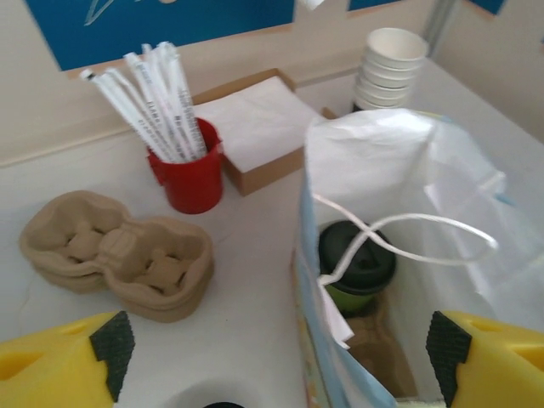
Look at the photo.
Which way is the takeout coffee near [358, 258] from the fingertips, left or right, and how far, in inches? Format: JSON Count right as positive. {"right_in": 3.4}
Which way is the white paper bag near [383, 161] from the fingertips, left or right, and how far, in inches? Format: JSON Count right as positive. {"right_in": 4.0}
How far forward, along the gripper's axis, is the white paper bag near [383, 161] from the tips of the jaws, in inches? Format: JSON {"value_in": 9.1}
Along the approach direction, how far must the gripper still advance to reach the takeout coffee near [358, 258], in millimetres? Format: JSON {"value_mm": 218}
